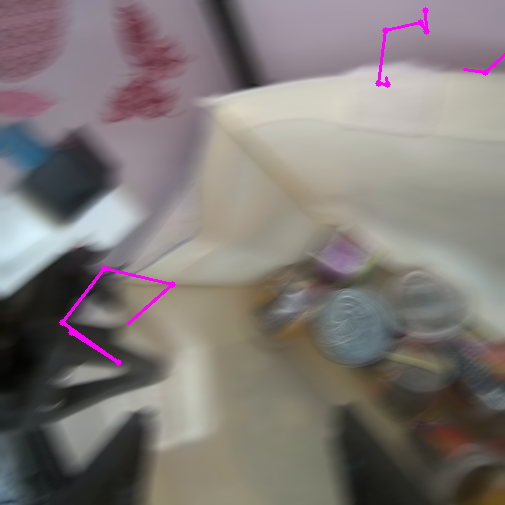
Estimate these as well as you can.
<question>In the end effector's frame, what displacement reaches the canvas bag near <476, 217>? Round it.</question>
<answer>16 cm right, then 2 cm up, then 14 cm forward</answer>
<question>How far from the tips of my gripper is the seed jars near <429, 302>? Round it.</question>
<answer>approx. 29 cm</answer>
